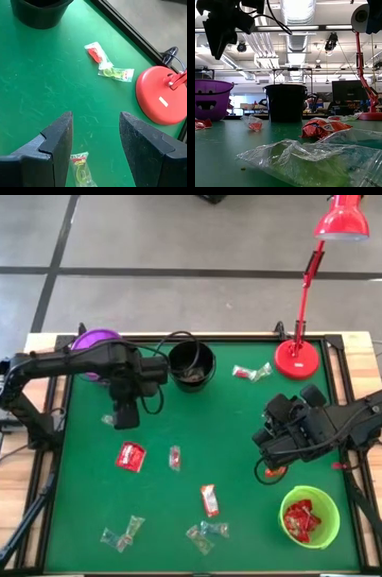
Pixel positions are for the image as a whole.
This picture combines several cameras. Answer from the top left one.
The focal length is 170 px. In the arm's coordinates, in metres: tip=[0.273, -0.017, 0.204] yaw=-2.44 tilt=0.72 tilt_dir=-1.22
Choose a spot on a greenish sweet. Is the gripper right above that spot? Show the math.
Greenish sweet: at (80, 167)
Where the gripper would land: (55, 137)
Offset right in the picture ~ 0.048 m
Offset up in the picture ~ -0.052 m
Picture right, in the arm's axes = (cos(yaw), sin(yaw)) = (cos(-2.44), sin(-2.44)) = (-0.764, -0.645)
Picture up, in the arm's axes = (-sin(yaw), cos(yaw)) = (0.645, -0.764)
Move = offset right * picture right + offset up * picture up = 0.048 * (-0.764, -0.645) + (-0.052) * (0.645, -0.764) = (-0.070, 0.009) m
New position = tip + move = (0.273, -0.017) + (-0.070, 0.009) = (0.203, -0.008) m
Length of the move = sqrt((-0.070)**2 + 0.009**2) = 0.071 m
Lined up (within 0.02 m)? 0.071 >= 0.02, so no
